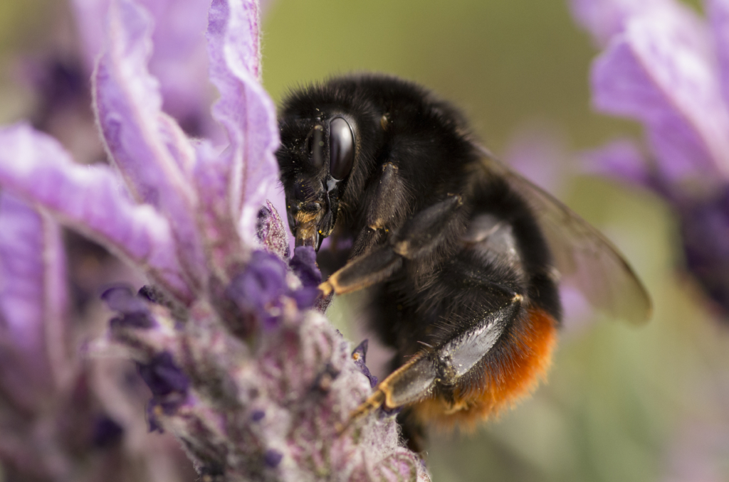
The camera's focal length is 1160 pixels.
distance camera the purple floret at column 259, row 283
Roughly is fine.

About 5 centimeters

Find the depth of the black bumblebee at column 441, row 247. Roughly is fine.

About 6 centimeters

